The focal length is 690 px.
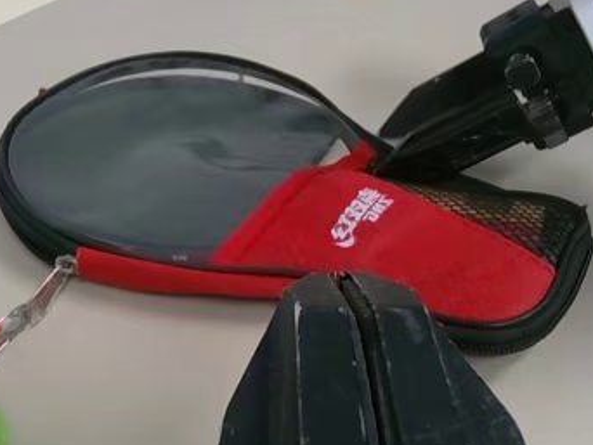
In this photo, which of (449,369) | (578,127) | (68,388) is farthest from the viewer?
(578,127)

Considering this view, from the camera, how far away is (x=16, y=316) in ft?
0.853

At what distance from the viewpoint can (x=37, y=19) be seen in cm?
54.8

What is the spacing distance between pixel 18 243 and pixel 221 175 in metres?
0.097

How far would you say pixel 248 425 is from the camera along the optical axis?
0.068 meters

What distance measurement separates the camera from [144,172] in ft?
1.072

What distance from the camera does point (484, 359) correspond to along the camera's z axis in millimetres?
251

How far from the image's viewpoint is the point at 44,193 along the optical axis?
306mm

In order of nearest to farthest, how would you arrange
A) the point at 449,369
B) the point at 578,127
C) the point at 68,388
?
the point at 449,369, the point at 68,388, the point at 578,127

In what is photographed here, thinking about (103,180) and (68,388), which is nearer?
(68,388)

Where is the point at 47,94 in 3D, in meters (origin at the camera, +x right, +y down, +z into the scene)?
(-0.134, -0.069, 0.364)

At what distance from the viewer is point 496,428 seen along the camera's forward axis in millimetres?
65

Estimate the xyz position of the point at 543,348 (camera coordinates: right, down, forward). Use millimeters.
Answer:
(93, 48, 257)

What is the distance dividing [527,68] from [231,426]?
251 mm

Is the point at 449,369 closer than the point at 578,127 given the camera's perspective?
Yes

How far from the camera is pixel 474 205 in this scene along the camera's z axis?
0.980 ft

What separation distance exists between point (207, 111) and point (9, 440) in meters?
0.208

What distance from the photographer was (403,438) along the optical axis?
6.2 centimetres

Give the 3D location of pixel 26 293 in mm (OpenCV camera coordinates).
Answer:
(-111, 29, 277)

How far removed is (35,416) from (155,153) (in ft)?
0.502

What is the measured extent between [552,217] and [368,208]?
7.9cm

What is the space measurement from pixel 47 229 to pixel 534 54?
0.707 feet
